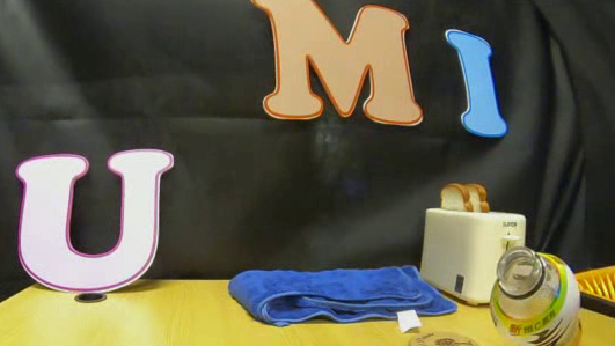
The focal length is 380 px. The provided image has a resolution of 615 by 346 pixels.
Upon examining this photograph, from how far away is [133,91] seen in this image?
25.23 inches

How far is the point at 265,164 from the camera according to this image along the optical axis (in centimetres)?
69.8

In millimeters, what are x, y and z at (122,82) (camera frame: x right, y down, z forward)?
(-335, -212, 635)

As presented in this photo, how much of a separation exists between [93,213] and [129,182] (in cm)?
10.0

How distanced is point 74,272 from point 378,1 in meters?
0.919

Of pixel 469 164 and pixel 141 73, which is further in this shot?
pixel 469 164

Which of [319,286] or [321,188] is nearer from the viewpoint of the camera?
[319,286]

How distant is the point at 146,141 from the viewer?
64.6cm

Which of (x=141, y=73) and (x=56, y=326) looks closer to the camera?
(x=56, y=326)

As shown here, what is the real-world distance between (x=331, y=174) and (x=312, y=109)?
14.5 cm

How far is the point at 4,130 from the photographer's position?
1.767 ft

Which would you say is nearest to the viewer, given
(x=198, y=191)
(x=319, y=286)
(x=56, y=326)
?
(x=56, y=326)

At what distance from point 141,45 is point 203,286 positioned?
1.789 ft

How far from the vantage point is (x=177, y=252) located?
0.655m

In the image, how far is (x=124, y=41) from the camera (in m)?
0.634

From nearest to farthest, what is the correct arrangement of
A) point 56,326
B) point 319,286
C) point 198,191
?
point 56,326
point 319,286
point 198,191

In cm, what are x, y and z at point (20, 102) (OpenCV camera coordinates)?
(-53.5, -19.1, 56.1)

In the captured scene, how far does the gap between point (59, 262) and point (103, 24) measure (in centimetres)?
55.2

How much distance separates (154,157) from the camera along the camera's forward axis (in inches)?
25.92

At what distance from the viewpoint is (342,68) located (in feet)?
2.405

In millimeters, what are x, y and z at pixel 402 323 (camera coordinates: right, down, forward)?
(146, 217, 465)

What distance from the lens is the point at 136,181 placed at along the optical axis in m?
0.643

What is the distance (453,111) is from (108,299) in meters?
0.839
